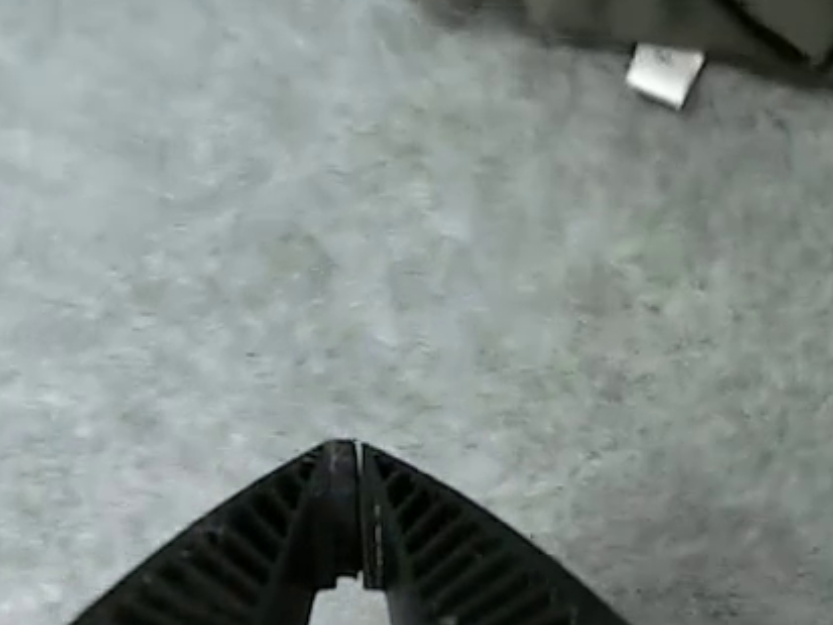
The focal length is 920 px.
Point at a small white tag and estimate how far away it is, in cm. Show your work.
Location: (662, 71)
Opposite edges: (631, 58), (693, 83)
Size in the image = √((693 − 631)² + (83 − 58)²) = 67 px
Real size ≈ 1.6 cm
Depth = focal length × real size / size in the image = 920 × 1.6 / 67 = 22.0 cm
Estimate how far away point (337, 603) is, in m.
0.243
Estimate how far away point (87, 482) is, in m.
0.237
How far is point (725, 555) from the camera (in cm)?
23.9
